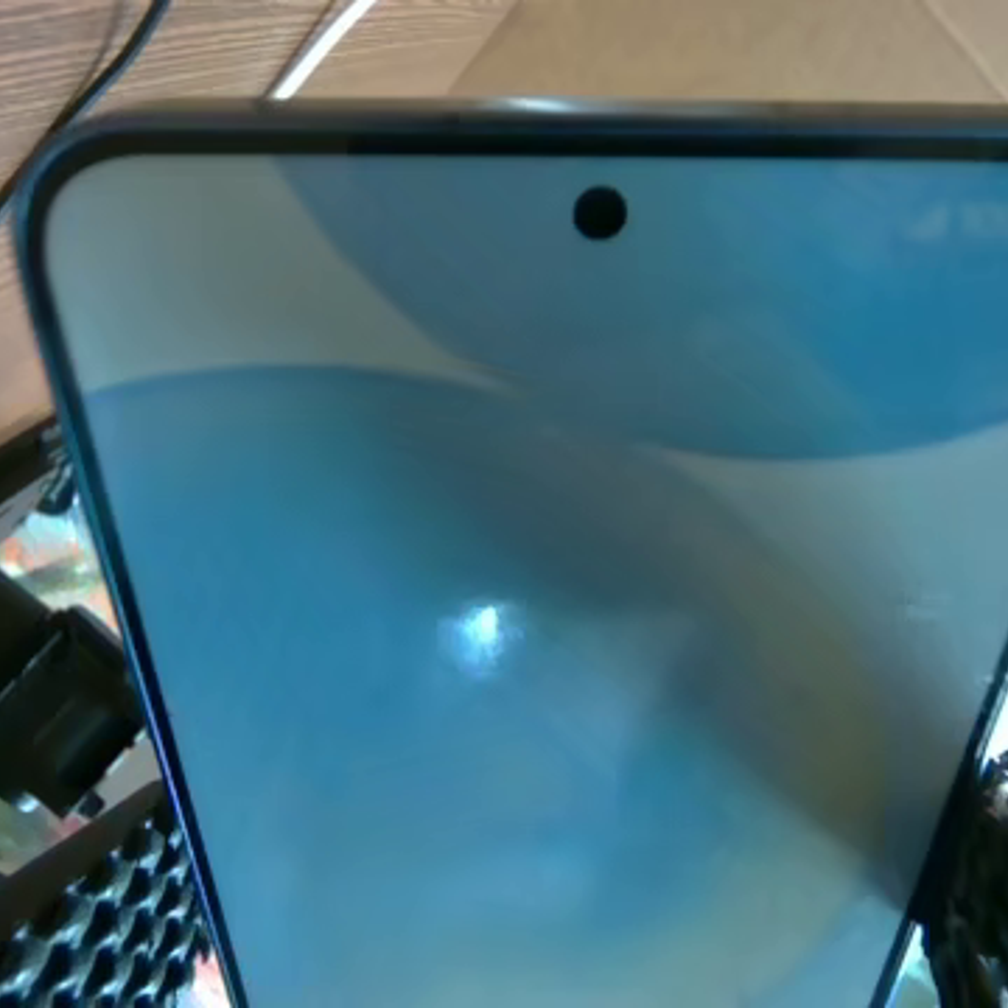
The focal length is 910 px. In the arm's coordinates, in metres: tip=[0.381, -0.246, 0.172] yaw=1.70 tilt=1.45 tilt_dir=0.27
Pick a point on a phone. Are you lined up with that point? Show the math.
Phone: at (586, 410)
Where the gripper would land if lowered straight down: (519, 826)
Error right in the image ≈ 0.038 m
Error up in the image ≈ 0.017 m
Image right, in the arm's axes = (cos(yaw), sin(yaw)) = (cos(1.70), sin(1.70)) = (-0.129, 0.992)
Image up, in the arm's axes = (-sin(yaw), cos(yaw)) = (-0.992, -0.129)
Move = error right × image right + error up × image up = 0.038 × (-0.129, 0.992) + 0.017 × (-0.992, -0.129) = (-0.022, 0.036) m
Goal = tip + move = (0.381, -0.246) + (-0.022, 0.036) = (0.359, -0.210) m
Distance to move = √((-0.022)² + 0.036²) = 0.042 m
Lined up (within 0.02 m)? 0.042 ≥ 0.02, so no
